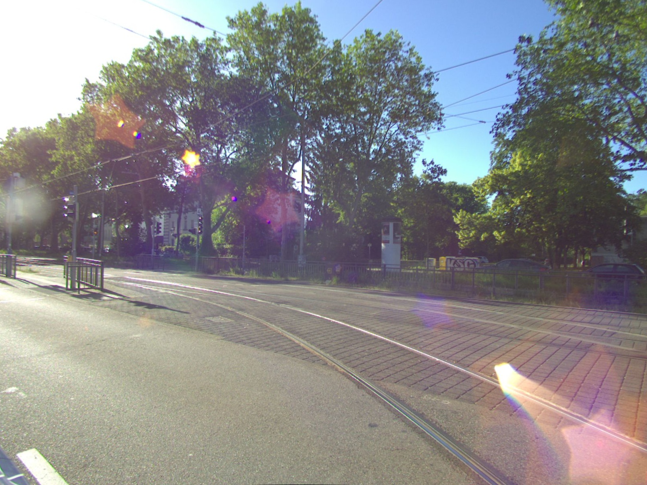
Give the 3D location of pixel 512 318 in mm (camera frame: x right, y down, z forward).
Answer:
(4102, 1609, 9029)

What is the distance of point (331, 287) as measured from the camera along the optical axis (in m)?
16.2

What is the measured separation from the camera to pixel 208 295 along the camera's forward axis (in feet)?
40.1

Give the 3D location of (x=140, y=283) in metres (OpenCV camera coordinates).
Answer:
(-7.47, 1.65, 16.12)

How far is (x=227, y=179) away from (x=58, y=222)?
4718 centimetres

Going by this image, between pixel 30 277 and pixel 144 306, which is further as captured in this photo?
pixel 30 277

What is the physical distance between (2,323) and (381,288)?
37.4ft

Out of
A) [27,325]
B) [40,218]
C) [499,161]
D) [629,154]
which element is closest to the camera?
[27,325]

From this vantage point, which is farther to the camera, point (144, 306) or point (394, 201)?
point (394, 201)

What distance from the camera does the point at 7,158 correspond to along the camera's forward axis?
51.1 meters

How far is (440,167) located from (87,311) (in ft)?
72.6

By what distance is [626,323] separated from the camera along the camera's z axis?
8701mm

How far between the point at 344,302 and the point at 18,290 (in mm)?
11188

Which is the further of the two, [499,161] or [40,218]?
[40,218]

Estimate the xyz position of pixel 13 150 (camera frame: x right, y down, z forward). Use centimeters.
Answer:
(-3738, -1075, 4679)

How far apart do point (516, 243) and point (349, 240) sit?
16209 millimetres

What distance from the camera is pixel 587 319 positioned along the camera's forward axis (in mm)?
9158

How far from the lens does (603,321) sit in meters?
9.05

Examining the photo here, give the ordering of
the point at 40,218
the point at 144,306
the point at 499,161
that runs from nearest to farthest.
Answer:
1. the point at 144,306
2. the point at 499,161
3. the point at 40,218

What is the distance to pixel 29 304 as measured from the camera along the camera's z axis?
10.0 meters

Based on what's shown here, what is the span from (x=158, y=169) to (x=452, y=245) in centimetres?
5387

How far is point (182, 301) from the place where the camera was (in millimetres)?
10748

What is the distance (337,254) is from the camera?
29720mm
